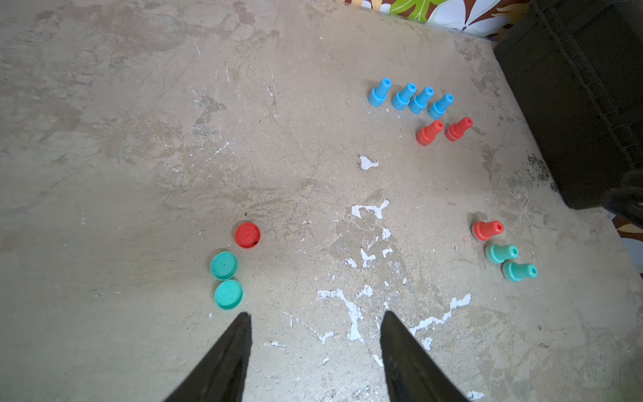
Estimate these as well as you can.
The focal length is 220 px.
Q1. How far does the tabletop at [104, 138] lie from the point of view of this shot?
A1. 240 mm

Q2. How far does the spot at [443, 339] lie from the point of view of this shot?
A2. 276 mm

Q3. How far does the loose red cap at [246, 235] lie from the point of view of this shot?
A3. 246 mm

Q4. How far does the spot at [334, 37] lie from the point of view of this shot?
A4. 399 mm

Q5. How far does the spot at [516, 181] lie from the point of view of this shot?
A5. 415 mm

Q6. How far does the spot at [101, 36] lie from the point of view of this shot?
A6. 277 mm

